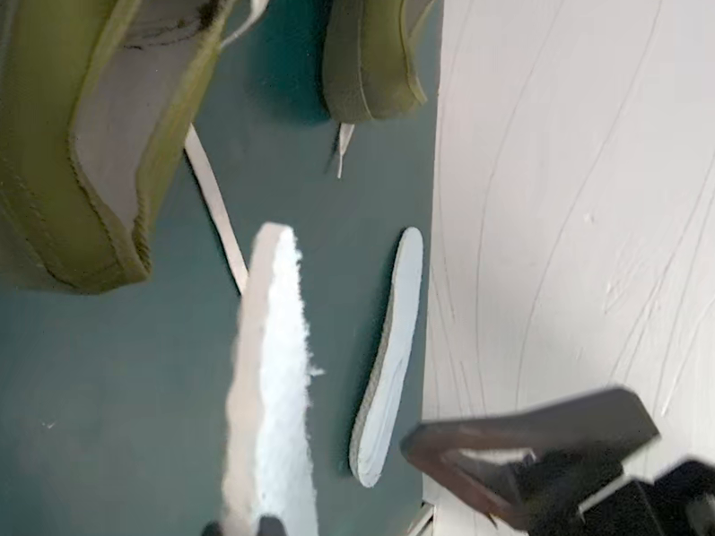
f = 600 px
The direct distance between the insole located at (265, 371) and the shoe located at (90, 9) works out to 0.144 meters.
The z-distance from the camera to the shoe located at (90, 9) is 0.177 meters.
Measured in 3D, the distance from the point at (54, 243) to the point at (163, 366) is 0.137 meters.
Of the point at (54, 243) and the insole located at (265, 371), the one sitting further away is the point at (54, 243).
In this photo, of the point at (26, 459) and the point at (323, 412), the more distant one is the point at (323, 412).
